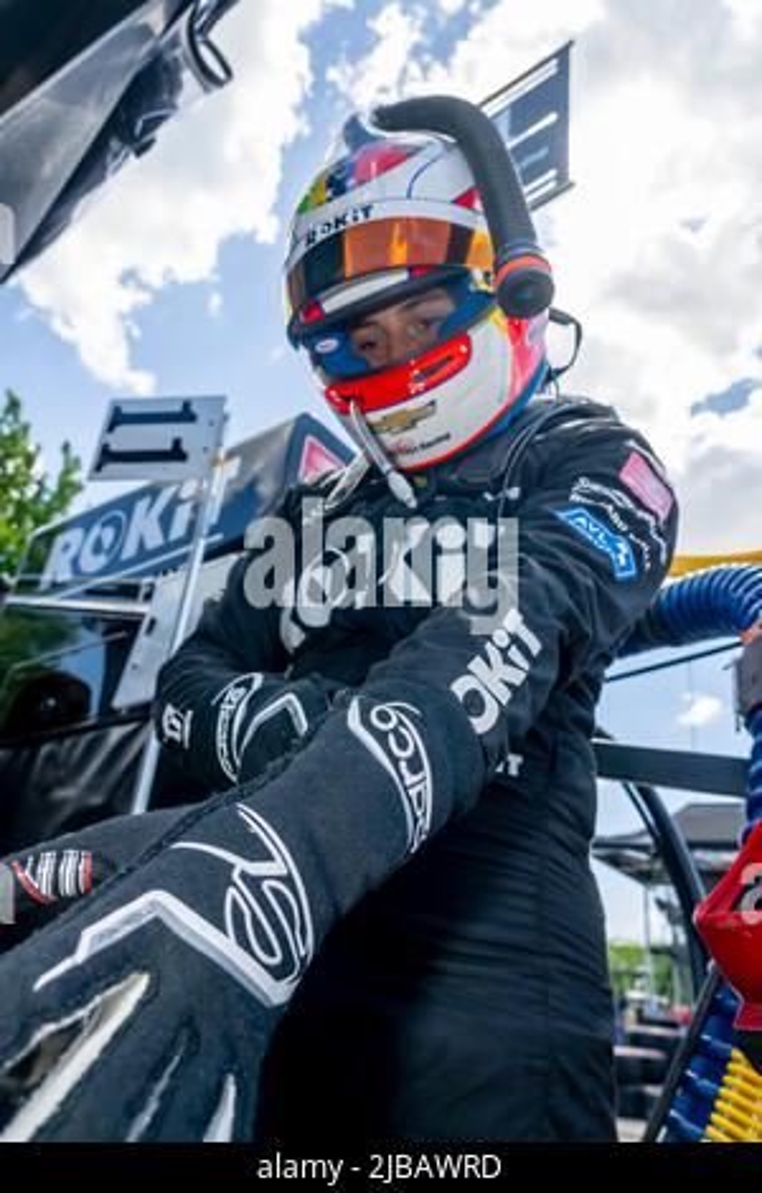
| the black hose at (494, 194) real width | 43 millimeters. |
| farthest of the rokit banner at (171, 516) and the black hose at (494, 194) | The rokit banner. |
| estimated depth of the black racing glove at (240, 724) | 754 millimeters. |
